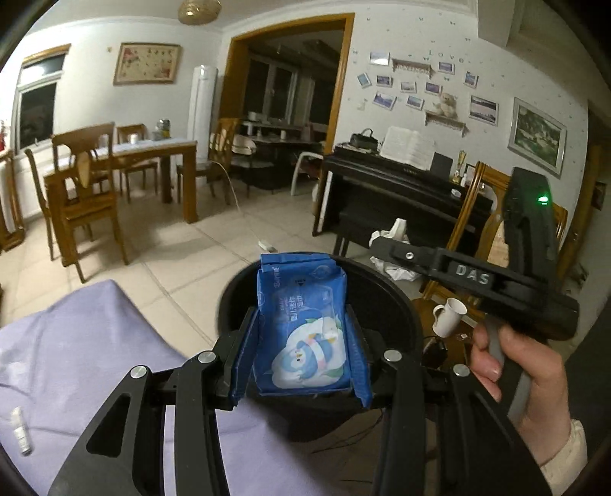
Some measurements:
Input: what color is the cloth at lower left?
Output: The cloth is a pale lavender.
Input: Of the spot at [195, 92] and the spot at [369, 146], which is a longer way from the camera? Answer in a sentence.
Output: Between the spot at [195, 92] and the spot at [369, 146], the one lying at greater depth is the spot at [195, 92].
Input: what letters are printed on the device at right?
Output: DAS
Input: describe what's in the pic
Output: A gripper holds a packet over a round bin in a tiled living space, with a piano, a dining table and chairs behind and a hand holding another gripper device on the right.
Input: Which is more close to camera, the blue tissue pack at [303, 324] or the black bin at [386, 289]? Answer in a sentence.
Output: Weighing the blue tissue pack at [303, 324] against the black bin at [386, 289] for camera distance, the nearer is the blue tissue pack.
